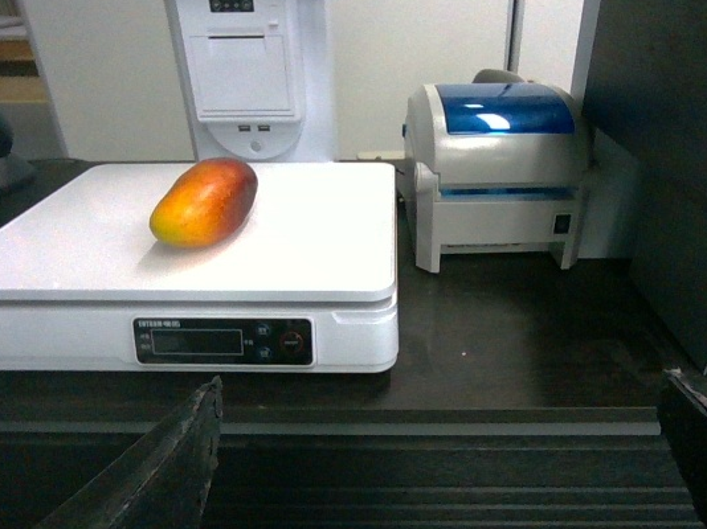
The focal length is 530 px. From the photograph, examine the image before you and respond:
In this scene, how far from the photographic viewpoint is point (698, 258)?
0.418 m

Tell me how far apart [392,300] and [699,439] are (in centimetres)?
31.9

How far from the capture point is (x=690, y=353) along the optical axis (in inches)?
17.05

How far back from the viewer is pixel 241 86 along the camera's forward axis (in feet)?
2.053

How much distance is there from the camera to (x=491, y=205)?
20.67 inches

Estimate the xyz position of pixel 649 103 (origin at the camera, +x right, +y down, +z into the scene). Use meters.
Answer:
(0.213, -0.116, 0.378)

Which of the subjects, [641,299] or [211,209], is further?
[641,299]

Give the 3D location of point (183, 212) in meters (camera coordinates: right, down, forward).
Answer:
(-0.126, -0.039, 0.411)

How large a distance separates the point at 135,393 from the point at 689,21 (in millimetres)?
455

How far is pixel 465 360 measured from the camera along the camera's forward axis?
446mm

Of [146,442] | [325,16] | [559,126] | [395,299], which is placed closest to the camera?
[146,442]

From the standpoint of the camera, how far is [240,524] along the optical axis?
45.3cm

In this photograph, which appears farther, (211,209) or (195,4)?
(195,4)

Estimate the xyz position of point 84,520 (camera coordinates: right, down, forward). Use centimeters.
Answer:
(-3.4, 3.2, 6.9)

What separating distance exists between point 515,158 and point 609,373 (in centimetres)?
21.4

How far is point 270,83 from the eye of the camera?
0.622 meters

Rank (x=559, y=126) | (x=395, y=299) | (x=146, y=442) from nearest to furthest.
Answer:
(x=146, y=442) < (x=395, y=299) < (x=559, y=126)

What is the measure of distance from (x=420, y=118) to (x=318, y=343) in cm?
27.3

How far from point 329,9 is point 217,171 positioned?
32.8 cm

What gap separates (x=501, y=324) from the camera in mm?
488

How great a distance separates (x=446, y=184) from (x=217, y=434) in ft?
1.452

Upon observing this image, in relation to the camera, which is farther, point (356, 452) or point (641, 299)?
point (641, 299)

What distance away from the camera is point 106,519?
0.227 ft
